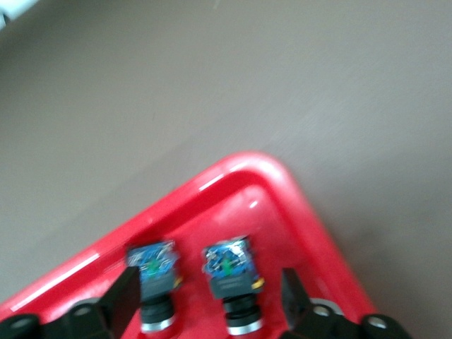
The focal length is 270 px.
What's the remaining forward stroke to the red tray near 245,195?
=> 0.06 m
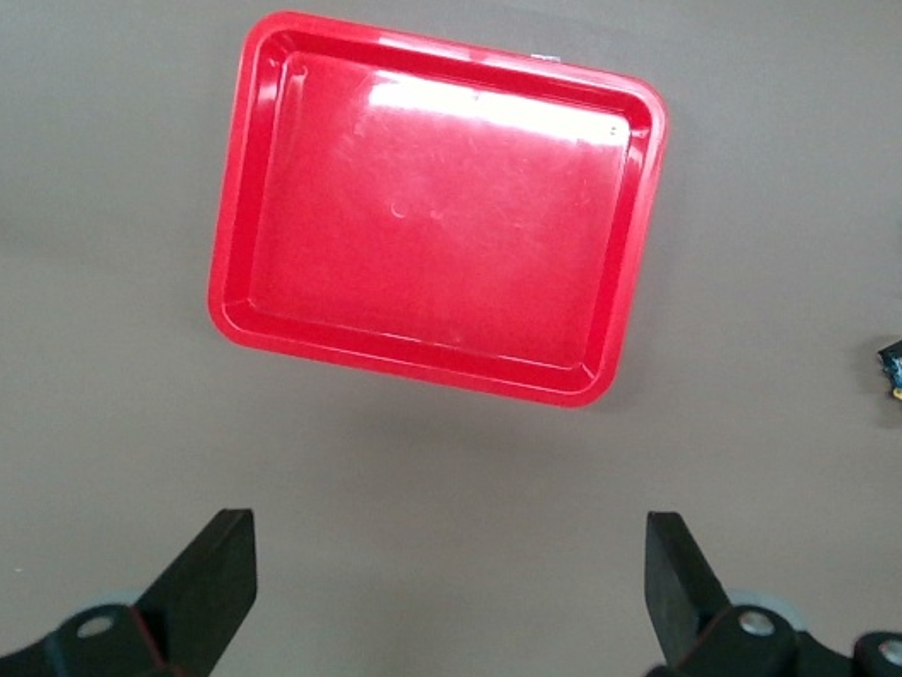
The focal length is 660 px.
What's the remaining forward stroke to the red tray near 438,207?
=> 0.38 m
